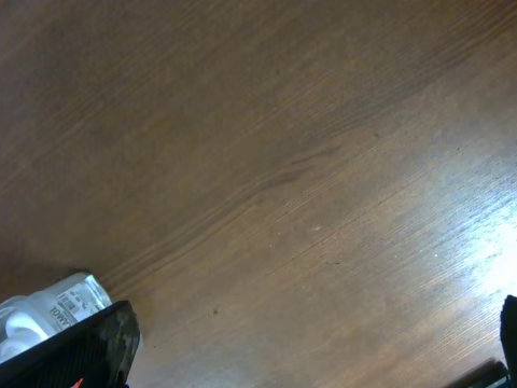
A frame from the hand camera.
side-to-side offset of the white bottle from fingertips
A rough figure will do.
Left by 24 cm
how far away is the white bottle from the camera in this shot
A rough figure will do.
30 cm
